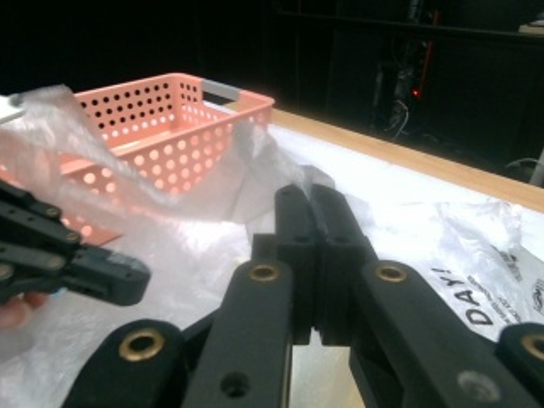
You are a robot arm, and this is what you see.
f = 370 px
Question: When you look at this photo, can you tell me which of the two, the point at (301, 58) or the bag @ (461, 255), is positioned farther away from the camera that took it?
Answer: The point at (301, 58) is deeper.

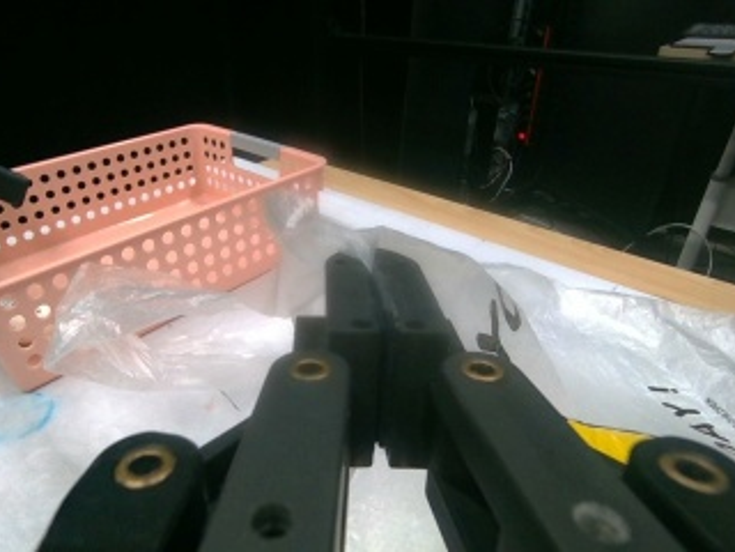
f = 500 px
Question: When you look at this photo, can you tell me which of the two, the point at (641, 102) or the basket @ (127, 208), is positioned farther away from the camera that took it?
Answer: The point at (641, 102) is deeper.

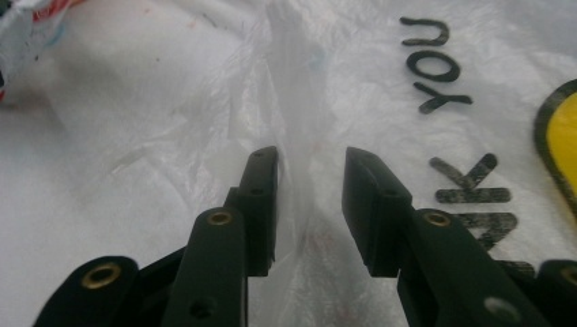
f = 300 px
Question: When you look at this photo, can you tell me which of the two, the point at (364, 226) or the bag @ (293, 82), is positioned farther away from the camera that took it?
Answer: The bag @ (293, 82) is deeper.

